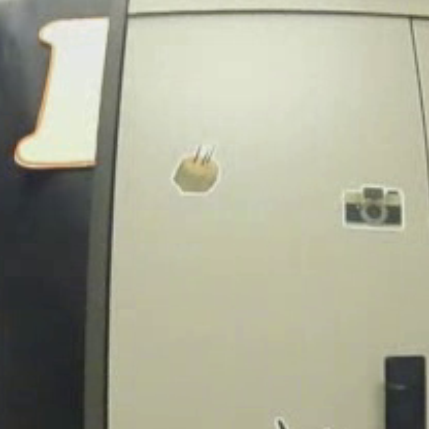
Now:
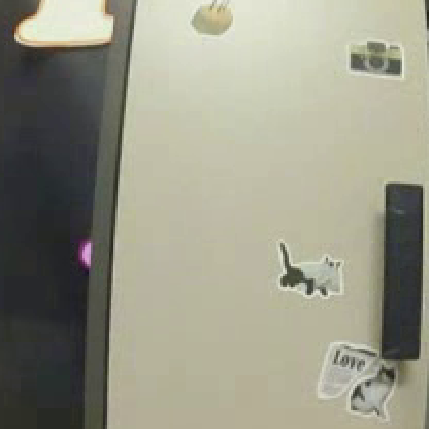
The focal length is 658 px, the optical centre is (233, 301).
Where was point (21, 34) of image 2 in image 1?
[21, 154]
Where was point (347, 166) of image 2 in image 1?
[345, 331]
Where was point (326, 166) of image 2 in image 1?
[323, 332]
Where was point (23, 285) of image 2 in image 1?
[40, 412]
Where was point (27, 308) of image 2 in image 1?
out of view
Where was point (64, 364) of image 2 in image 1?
out of view
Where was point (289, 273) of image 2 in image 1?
out of view
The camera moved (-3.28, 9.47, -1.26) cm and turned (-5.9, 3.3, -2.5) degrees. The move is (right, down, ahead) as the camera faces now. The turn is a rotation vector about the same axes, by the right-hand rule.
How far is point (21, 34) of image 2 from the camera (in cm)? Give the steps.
Match in image 1: (21, 154)
Lens distortion: too large to triangulate
Depth by eye ≈ 88.7 cm
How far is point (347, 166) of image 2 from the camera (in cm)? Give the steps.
Match in image 1: (345, 331)
Lens distortion: too large to triangulate
Depth by eye ≈ 48.8 cm
